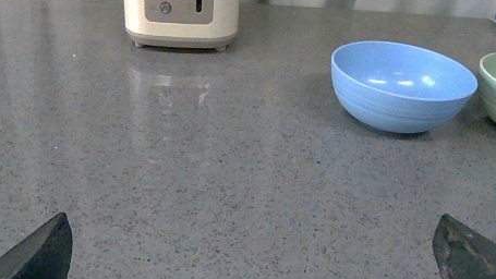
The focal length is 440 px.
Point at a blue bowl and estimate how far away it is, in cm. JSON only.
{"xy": [384, 80], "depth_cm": 47.9}
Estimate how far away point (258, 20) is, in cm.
71.4
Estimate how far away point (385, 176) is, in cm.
36.2
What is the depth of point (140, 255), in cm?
27.9
